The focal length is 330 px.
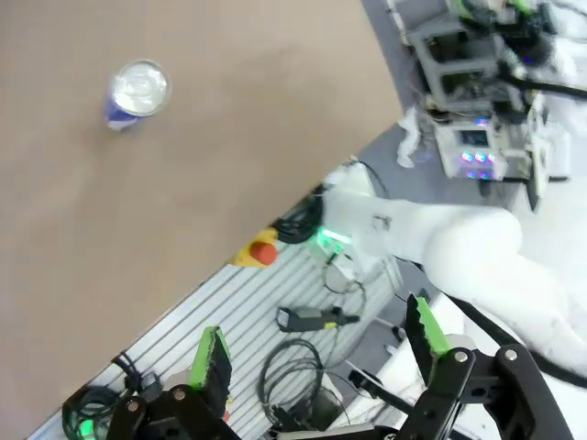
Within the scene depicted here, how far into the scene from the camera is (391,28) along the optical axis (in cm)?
200.7

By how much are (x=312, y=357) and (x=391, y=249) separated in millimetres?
372

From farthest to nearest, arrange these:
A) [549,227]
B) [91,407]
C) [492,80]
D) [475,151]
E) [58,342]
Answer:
[549,227] > [475,151] > [492,80] > [91,407] > [58,342]

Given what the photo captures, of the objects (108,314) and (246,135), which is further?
(246,135)

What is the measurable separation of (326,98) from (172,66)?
269 mm

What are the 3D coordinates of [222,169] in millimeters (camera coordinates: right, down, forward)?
(-108, -93, 444)

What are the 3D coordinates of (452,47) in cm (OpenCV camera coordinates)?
(121.1, -150.6, 214.8)

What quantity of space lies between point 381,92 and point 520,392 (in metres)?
0.645

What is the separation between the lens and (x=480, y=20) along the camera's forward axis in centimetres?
36.4

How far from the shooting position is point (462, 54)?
211.0cm

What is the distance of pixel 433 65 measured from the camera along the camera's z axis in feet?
7.011

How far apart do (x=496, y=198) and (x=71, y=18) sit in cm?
421.5

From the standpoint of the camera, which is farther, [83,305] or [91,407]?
[91,407]

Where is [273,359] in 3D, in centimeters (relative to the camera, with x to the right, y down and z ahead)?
(-6.2, 28.9, 73.9)

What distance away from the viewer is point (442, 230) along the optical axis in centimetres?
47.6

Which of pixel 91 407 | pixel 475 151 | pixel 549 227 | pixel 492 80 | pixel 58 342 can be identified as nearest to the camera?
pixel 58 342

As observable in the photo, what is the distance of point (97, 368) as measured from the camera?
37.1 cm

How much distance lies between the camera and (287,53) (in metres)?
0.470

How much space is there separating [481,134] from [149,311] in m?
2.690

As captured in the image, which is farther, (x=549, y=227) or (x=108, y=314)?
(x=549, y=227)

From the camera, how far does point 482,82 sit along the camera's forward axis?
2.053 metres

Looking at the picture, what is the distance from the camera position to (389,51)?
6.672 ft

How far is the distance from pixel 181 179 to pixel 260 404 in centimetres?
59.2
